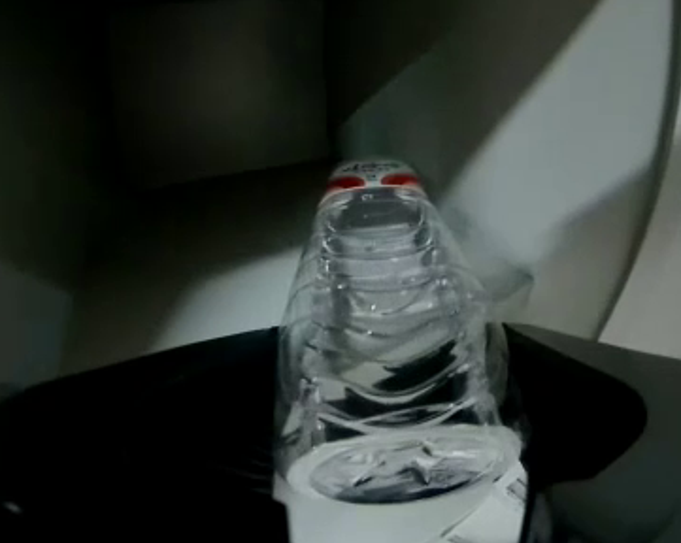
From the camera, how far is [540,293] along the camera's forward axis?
0.138 m

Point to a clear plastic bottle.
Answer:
[389,342]

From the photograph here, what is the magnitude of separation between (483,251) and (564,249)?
0.057 m

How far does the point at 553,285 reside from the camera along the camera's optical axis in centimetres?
12.8

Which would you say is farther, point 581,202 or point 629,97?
point 581,202

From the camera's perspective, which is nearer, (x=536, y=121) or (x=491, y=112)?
(x=536, y=121)

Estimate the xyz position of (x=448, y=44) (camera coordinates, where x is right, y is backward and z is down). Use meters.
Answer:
(0.065, -0.132, -0.141)

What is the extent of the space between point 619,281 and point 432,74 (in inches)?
6.62

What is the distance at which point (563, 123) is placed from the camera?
0.091 m

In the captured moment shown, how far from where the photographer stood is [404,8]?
0.152 metres

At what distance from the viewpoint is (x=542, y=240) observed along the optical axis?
0.125 m

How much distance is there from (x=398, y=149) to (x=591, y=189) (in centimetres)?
16.1

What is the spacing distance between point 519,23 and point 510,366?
0.154 meters

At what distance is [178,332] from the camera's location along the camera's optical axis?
16.3 centimetres

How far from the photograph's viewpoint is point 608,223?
8.9 cm

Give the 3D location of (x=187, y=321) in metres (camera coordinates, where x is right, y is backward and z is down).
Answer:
(-0.092, -0.171, 0.033)

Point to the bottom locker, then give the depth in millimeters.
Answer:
(576,149), 91 millimeters

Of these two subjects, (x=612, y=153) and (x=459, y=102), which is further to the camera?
(x=459, y=102)

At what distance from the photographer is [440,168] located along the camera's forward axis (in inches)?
7.18
